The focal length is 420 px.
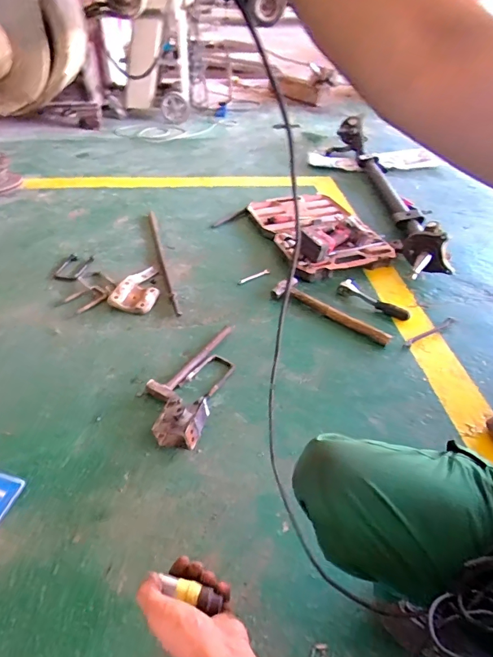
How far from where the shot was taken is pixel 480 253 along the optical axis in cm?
151.3

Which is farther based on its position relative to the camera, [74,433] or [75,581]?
[74,433]

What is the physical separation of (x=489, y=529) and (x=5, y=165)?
2036 millimetres

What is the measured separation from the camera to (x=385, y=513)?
1.669 ft

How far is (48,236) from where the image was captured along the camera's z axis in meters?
1.499

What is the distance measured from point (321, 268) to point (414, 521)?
98.7 centimetres

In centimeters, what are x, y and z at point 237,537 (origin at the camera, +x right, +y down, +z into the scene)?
(-1.7, 39.3, 80.2)

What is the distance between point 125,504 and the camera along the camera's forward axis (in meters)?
0.829

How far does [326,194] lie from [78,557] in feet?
5.358

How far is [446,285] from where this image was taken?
1.424m

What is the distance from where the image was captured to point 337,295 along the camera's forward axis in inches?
53.36

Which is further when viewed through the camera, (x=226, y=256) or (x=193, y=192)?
(x=193, y=192)

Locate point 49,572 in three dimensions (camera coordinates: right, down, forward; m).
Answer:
(-0.339, 0.419, 0.731)

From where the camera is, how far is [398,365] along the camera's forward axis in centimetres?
112.0

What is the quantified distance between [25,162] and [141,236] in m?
0.889

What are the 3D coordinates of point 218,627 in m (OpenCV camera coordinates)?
(-0.027, 0.289, 0.416)

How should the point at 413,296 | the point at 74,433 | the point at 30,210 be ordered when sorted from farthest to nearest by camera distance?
1. the point at 30,210
2. the point at 413,296
3. the point at 74,433

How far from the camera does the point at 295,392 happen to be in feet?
3.474

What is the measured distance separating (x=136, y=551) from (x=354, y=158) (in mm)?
2000

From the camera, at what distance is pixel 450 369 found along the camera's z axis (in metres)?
1.131

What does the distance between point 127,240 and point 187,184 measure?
19.47 inches

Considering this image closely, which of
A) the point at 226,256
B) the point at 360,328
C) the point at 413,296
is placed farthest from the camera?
the point at 226,256

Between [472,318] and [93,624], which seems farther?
[472,318]
